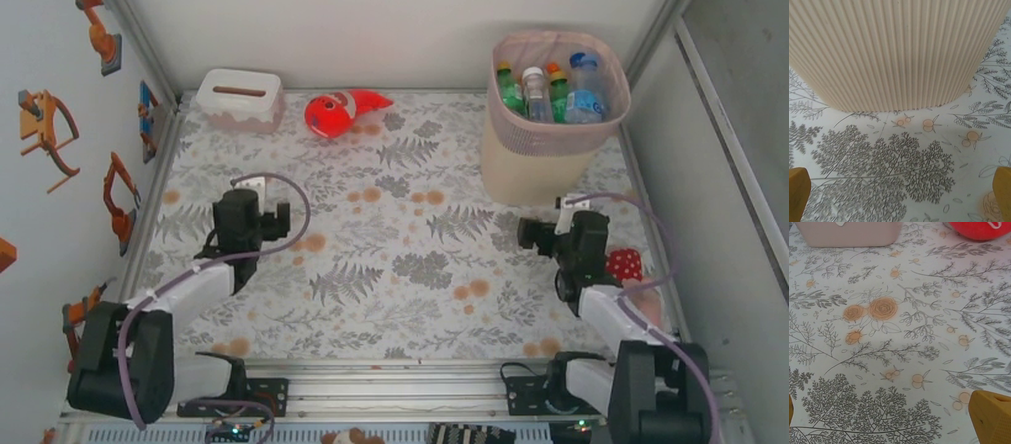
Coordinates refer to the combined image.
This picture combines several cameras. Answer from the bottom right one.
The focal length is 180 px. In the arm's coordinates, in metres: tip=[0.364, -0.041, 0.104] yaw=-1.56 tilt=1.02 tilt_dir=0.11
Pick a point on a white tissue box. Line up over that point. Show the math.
White tissue box: pixel (848, 233)
Going straight down, the gripper lands at: (896, 422)
Error right in the image ≈ -0.059 m
Error up in the image ≈ 0.281 m
Image right, in the arm's axes = (cos(yaw), sin(yaw)) = (cos(-1.56), sin(-1.56)) = (0.011, -1.000)
Image up, in the arm's axes = (-sin(yaw), cos(yaw)) = (1.000, 0.011)
Move = error right * image right + error up * image up = -0.059 * (0.011, -1.000) + 0.281 * (1.000, 0.011) = (0.280, 0.062) m
Target = tip + move = (0.364, -0.041) + (0.280, 0.062) = (0.644, 0.021) m
Distance to move = sqrt(0.280^2 + 0.062^2) = 0.287 m
Lined up before the move (within 0.02 m)? 0.287 >= 0.02, so no
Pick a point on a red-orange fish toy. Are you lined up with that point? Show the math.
Red-orange fish toy: pixel (989, 229)
Going straight down, the gripper lands at: (896, 422)
Error right in the image ≈ 0.141 m
Error up in the image ≈ 0.223 m
Image right, in the arm's axes = (cos(yaw), sin(yaw)) = (cos(-1.56), sin(-1.56)) = (0.011, -1.000)
Image up, in the arm's axes = (-sin(yaw), cos(yaw)) = (1.000, 0.011)
Move = error right * image right + error up * image up = 0.141 * (0.011, -1.000) + 0.223 * (1.000, 0.011) = (0.225, -0.139) m
Target = tip + move = (0.364, -0.041) + (0.225, -0.139) = (0.589, -0.180) m
Distance to move = sqrt(0.225^2 + (-0.139)^2) = 0.264 m
Lined up (within 0.02 m)? 0.264 >= 0.02, so no
